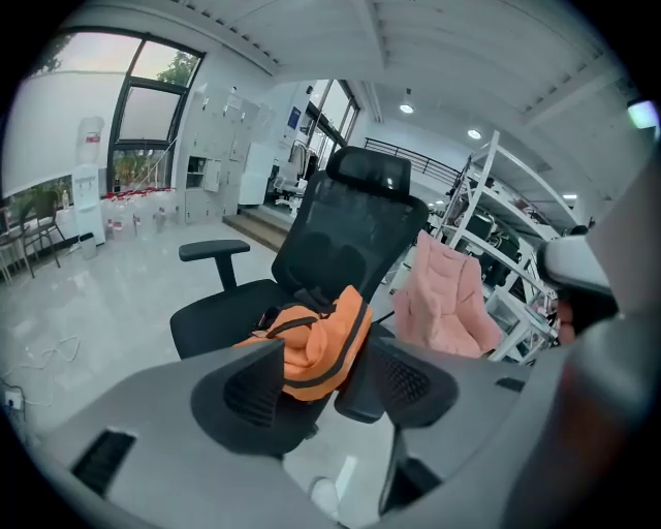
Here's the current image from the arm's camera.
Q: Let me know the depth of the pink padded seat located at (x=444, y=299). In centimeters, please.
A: 100.9 centimeters.
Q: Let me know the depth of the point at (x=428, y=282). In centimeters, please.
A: 85.6 centimeters.
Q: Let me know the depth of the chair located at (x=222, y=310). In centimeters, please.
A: 43.5 centimeters.
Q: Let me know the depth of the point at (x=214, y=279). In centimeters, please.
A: 121.0 centimeters.
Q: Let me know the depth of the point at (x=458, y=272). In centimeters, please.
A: 103.3 centimeters.
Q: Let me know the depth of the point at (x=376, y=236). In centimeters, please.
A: 56.2 centimeters.
